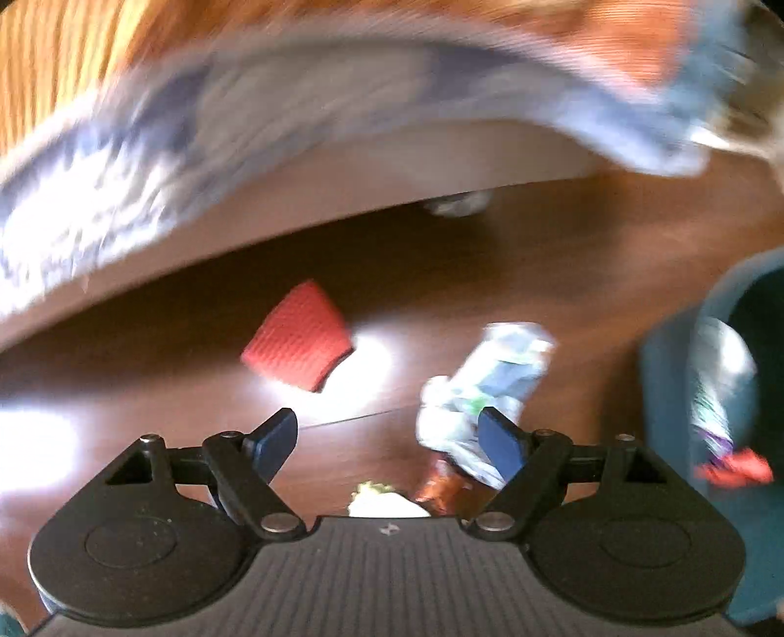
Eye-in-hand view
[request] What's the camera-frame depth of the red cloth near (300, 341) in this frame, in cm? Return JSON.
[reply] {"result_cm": 35.6}
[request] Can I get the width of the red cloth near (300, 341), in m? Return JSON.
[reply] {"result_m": 0.087}
